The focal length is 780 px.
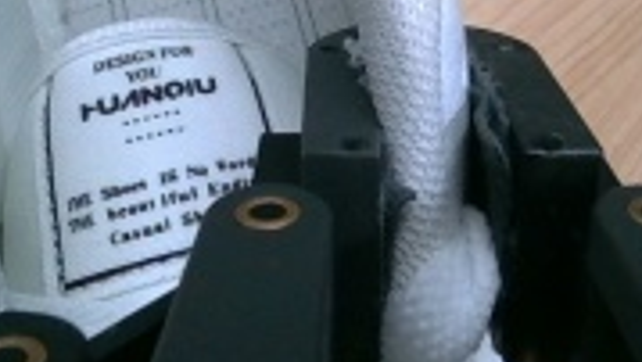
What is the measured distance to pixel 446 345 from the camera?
8.4 cm

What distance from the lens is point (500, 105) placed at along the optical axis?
0.087 m

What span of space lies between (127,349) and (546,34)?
234mm

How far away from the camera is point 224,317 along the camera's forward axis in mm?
63

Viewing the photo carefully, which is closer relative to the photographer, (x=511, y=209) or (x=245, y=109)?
(x=511, y=209)

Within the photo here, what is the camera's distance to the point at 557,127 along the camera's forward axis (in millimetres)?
82

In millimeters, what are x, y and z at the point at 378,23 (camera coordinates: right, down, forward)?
(7, -19, 90)

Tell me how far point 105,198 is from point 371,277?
0.042 meters

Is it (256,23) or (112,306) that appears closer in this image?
(112,306)

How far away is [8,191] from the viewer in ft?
0.378

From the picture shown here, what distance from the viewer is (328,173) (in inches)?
3.14

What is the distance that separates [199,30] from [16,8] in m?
0.036

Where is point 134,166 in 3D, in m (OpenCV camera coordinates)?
(-0.026, -0.002, 0.110)

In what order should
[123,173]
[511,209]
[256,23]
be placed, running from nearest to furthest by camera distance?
1. [511,209]
2. [123,173]
3. [256,23]

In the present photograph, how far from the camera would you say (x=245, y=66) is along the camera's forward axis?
133mm

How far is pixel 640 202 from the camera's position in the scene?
0.250 feet

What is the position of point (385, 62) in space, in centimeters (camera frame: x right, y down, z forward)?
(0.7, -1.4, 8.9)

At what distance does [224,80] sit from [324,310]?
0.069 m

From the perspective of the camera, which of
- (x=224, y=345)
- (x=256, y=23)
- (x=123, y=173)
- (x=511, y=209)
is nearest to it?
(x=224, y=345)

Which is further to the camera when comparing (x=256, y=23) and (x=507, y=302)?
(x=256, y=23)

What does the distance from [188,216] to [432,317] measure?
0.120 feet

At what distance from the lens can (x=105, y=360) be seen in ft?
0.226
